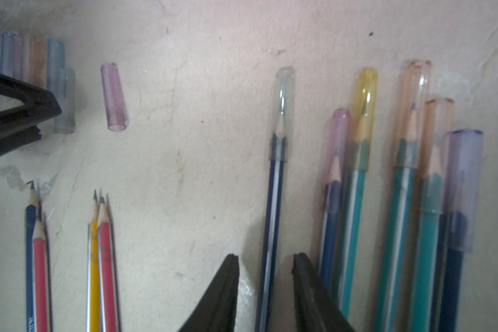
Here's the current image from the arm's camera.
### Would a move to the left bring the gripper in line with the red-striped pencil at pixel (109, 305)? Return a boolean.
True

### please estimate depth for the red-striped pencil at pixel (109, 305)
Use a full sentence.
The estimated depth of the red-striped pencil at pixel (109, 305) from the camera is 11.7 centimeters.

